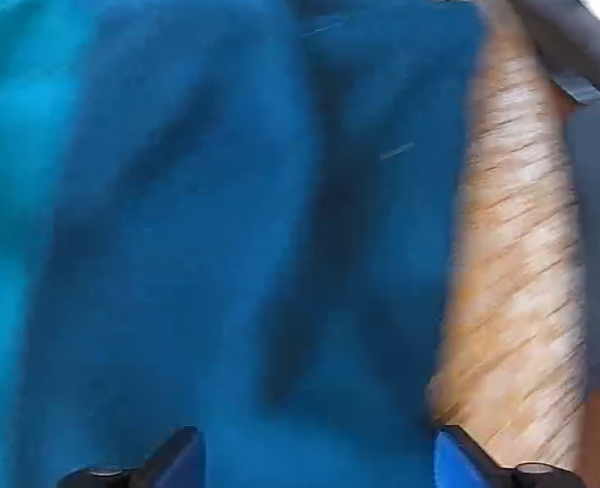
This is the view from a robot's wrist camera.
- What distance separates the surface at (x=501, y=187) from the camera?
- Looks like 13 in.
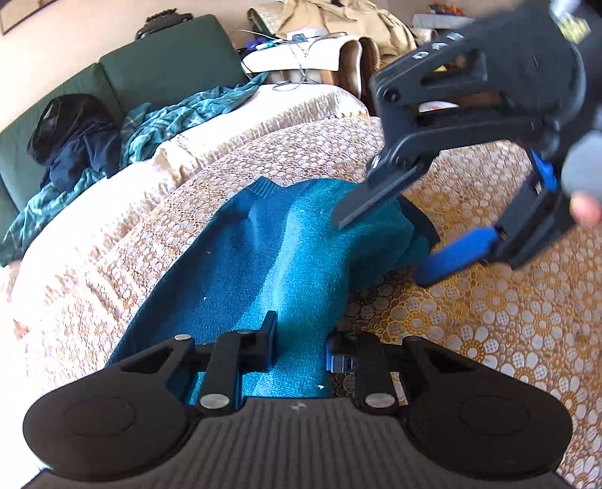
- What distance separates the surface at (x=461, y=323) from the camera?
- Looks like 7 in.
